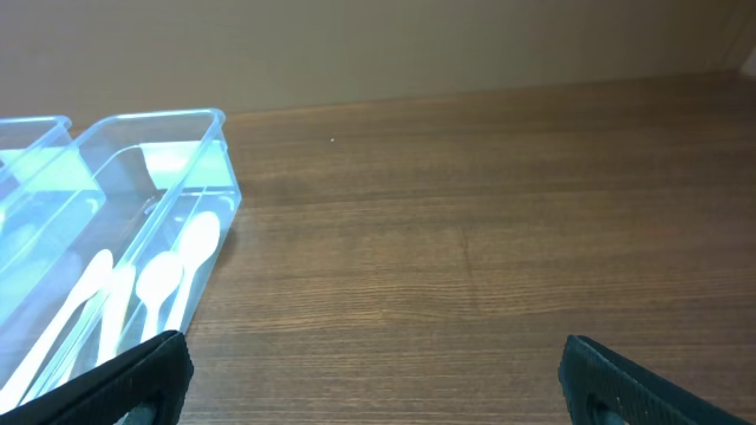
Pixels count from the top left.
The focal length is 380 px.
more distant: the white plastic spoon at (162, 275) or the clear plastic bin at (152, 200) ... the clear plastic bin
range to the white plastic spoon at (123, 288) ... 32 centimetres
